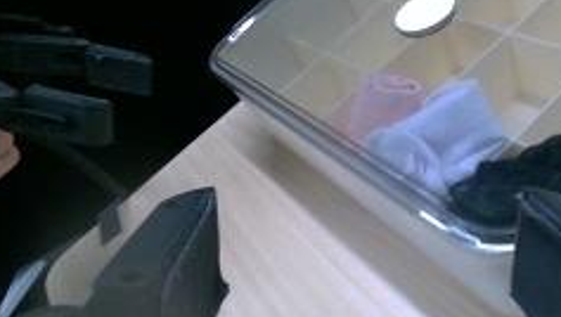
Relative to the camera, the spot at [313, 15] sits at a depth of 16 inches.
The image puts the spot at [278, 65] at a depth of 16 inches.
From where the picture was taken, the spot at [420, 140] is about 10 inches away.
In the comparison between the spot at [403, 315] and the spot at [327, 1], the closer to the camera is the spot at [403, 315].
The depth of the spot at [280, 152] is 16 inches.
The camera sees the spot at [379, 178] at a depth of 9 inches.
